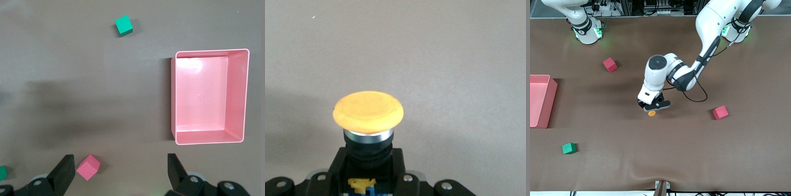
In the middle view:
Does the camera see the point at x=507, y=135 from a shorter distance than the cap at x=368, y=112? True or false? false
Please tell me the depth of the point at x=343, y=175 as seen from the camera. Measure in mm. 141 mm
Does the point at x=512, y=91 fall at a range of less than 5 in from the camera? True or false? false
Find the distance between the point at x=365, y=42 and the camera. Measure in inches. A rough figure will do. 11 in
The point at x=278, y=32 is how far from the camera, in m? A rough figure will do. 0.25 m
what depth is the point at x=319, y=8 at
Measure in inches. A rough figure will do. 10 in
